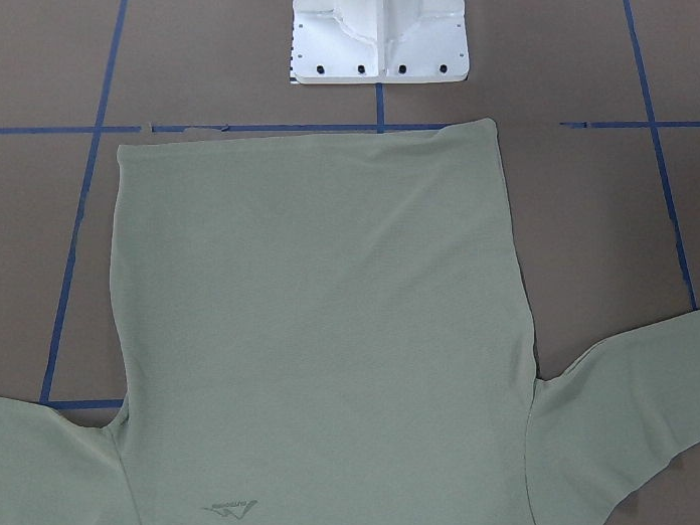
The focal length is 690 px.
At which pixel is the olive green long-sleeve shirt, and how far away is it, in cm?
(336, 415), 81.4 cm
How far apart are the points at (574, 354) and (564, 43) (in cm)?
51.4
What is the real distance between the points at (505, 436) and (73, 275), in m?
0.577
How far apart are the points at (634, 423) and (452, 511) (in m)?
0.240
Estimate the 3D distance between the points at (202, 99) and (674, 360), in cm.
74.8
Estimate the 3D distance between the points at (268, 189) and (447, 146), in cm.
25.6
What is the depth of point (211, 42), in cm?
105.7
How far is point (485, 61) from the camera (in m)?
1.059
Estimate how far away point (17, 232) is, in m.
0.903
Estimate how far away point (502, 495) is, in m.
0.783
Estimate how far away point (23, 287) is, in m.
0.874
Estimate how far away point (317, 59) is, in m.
1.024
